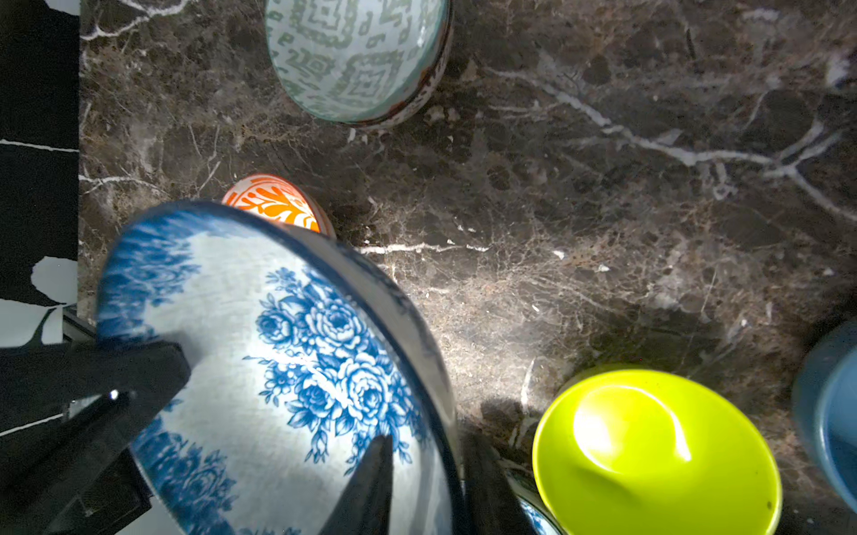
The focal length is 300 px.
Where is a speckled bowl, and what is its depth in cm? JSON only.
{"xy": [358, 54], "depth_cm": 21.5}
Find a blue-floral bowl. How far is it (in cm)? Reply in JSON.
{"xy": [305, 339], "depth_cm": 13.6}
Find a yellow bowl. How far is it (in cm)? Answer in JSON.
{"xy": [653, 459], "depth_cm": 19.9}
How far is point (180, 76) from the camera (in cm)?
32.3
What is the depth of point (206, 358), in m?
0.14
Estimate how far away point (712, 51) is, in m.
0.17
